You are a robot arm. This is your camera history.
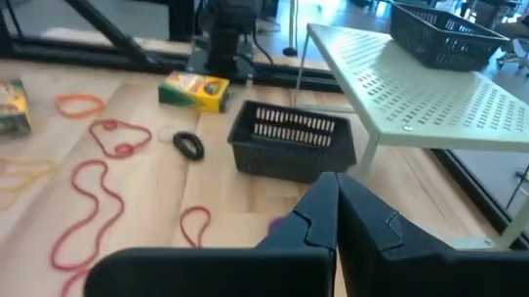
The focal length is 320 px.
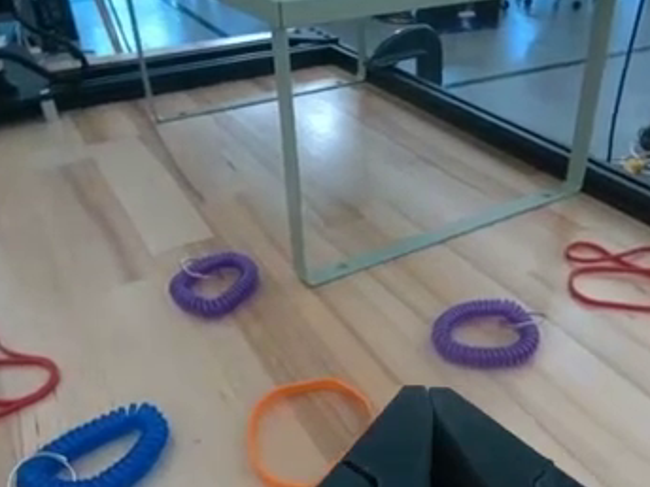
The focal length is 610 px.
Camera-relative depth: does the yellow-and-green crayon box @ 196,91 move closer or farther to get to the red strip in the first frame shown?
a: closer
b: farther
a
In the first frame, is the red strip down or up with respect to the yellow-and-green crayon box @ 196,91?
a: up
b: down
b
